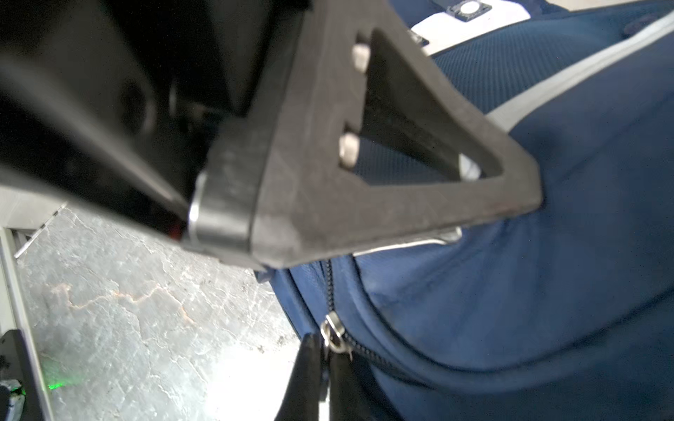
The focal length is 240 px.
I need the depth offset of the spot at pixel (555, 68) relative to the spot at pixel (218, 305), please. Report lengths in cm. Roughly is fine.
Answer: About -19 cm.
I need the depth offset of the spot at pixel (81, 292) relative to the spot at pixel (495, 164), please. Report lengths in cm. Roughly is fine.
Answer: About 26 cm.
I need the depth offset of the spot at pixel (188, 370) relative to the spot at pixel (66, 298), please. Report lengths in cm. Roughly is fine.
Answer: About -8 cm.
